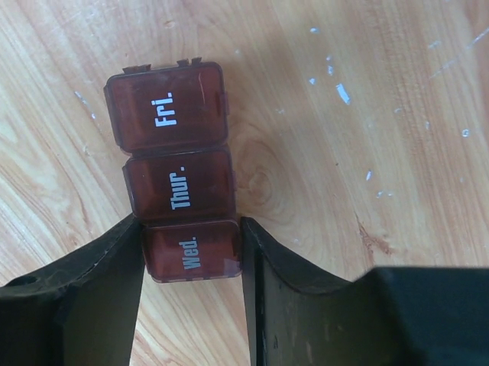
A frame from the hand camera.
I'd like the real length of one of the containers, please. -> Around 3.9 centimetres long.
